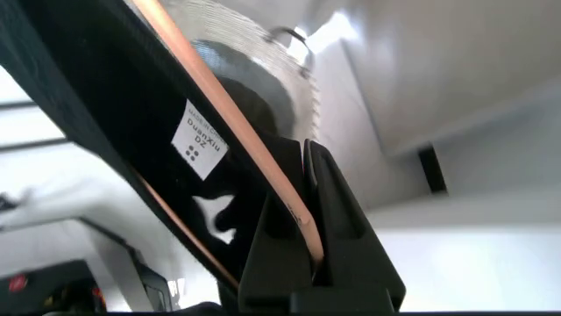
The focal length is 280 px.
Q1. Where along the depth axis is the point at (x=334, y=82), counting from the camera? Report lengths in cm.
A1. about 131.1 centimetres

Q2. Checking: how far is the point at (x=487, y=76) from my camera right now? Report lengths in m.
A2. about 0.944 metres

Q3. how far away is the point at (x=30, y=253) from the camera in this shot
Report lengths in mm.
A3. about 668 millimetres

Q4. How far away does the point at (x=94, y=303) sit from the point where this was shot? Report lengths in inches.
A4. about 26.8 inches

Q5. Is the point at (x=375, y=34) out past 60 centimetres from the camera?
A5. yes

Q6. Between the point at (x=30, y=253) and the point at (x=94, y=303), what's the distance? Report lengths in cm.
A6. about 19.2 centimetres

